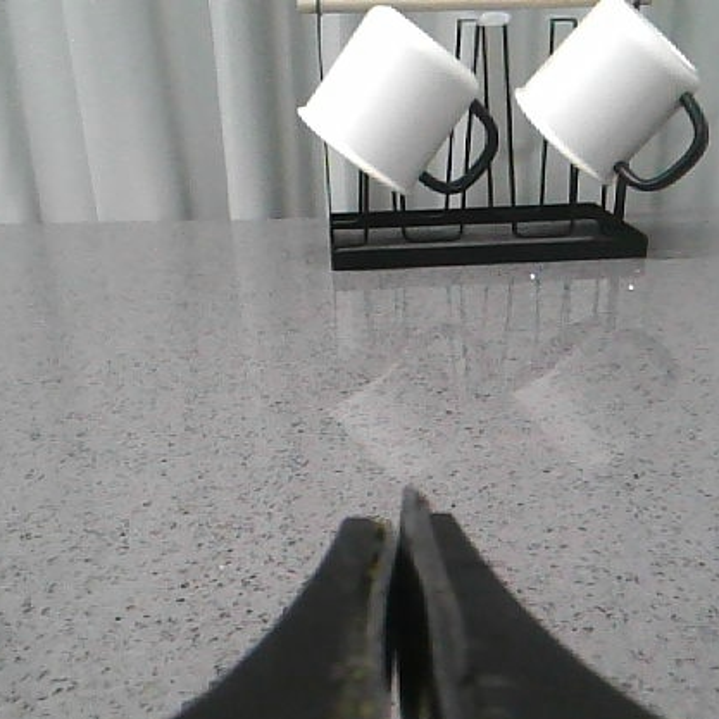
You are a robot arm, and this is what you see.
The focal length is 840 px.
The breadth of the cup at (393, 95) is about 8.5 cm.
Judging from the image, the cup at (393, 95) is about 12.2 cm long.
